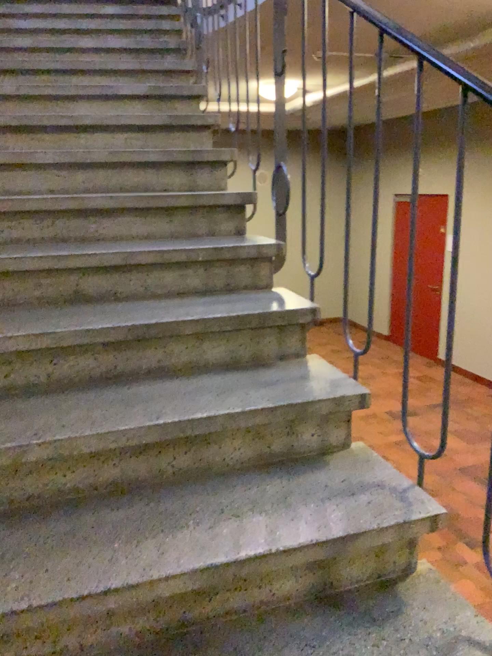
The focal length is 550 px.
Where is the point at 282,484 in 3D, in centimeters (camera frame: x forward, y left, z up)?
(130, -9, -39)

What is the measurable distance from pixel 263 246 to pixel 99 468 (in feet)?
3.08

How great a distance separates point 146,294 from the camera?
1.83 m

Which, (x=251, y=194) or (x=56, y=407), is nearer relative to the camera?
(x=56, y=407)

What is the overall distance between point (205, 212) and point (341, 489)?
47.9 inches

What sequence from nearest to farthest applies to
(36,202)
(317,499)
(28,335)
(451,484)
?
(317,499), (28,335), (36,202), (451,484)

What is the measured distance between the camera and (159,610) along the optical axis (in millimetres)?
1073

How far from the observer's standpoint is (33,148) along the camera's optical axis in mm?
2230

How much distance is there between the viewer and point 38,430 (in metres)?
1.22

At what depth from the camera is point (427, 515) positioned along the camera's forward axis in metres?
1.19

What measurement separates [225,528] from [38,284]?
39.8 inches

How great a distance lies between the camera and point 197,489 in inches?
51.0

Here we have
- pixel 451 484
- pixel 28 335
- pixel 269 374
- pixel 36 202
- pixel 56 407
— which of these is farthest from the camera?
pixel 451 484

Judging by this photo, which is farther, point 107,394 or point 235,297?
point 235,297

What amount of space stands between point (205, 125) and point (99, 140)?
0.47 metres

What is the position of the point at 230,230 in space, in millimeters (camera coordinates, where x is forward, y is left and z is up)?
(2088, 54, 344)

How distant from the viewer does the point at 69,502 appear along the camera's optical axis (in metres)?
1.25

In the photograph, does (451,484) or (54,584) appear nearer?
(54,584)

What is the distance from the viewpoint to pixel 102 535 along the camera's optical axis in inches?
44.2

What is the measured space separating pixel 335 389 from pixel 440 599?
1.71 feet

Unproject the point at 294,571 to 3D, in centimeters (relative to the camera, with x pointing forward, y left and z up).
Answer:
(116, -11, -53)

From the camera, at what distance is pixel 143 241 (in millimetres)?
2004

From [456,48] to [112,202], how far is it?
3.01 m
